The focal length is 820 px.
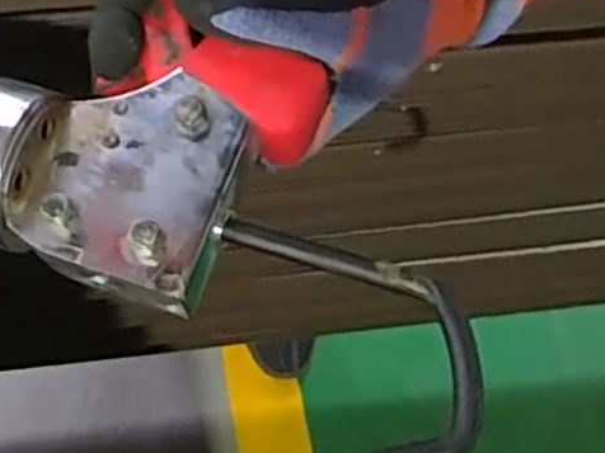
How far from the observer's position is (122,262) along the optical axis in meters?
0.239

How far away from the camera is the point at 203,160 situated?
250mm

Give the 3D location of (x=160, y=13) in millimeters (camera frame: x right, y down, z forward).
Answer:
(-50, -73, 275)

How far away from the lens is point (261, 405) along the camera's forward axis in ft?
3.681

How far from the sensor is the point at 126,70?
27.0 cm

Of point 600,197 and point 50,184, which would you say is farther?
point 600,197

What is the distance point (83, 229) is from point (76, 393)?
0.900m

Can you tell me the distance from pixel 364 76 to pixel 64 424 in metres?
0.926

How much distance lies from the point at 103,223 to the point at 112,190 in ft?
0.037

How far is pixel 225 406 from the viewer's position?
1113 mm

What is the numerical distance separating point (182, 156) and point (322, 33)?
56 millimetres

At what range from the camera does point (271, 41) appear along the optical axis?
0.252 metres

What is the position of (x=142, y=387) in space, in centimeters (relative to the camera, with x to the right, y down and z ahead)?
(-22.2, 21.9, 110.1)

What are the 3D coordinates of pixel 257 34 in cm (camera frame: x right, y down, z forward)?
(-1.5, -5.8, 25.0)

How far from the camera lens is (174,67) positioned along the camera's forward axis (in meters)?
0.266

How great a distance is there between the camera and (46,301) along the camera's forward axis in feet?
2.772

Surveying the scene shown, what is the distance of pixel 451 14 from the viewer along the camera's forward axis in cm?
28.6

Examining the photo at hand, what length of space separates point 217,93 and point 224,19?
0.023m
